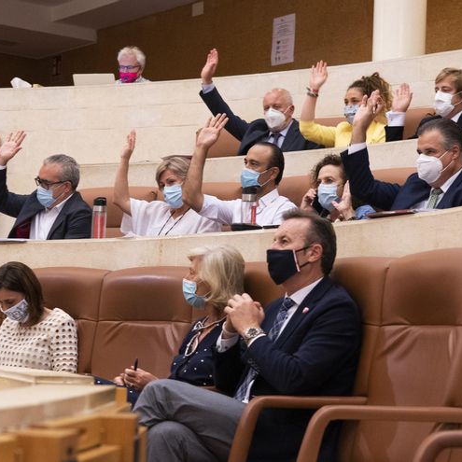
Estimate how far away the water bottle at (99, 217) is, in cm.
494.5
